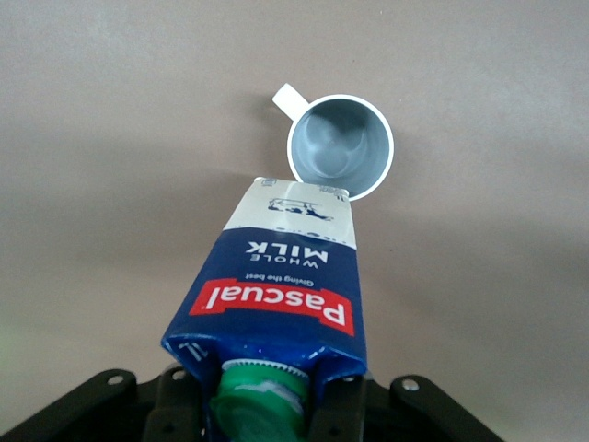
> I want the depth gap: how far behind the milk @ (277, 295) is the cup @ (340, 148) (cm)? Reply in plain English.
Something like 24.3 cm.
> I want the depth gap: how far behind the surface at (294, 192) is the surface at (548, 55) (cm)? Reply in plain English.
Something like 14.0 cm.
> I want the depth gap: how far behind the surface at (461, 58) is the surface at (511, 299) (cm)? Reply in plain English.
Something like 7.1 cm.
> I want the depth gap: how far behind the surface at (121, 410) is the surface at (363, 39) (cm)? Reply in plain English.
Something like 23.3 cm.
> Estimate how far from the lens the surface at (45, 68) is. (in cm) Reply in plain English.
Roughly 35.5 cm.
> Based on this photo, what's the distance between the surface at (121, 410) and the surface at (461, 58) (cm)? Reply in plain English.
About 38.3 cm, straight-line.
